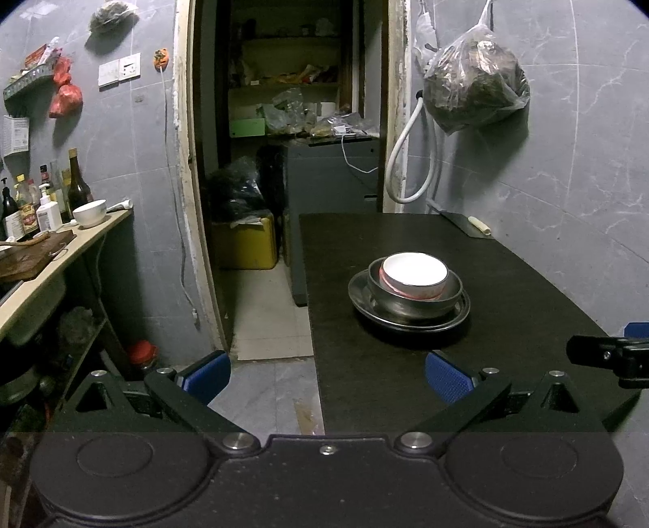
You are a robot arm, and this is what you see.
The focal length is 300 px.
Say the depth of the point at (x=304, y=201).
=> Around 1.412 m.
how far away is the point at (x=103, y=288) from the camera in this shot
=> Around 1.016 m.
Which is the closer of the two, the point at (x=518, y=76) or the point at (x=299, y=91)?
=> The point at (x=518, y=76).
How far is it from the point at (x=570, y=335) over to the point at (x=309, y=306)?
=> Around 0.416 m.
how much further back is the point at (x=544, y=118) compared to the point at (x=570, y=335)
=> Around 0.087 m.
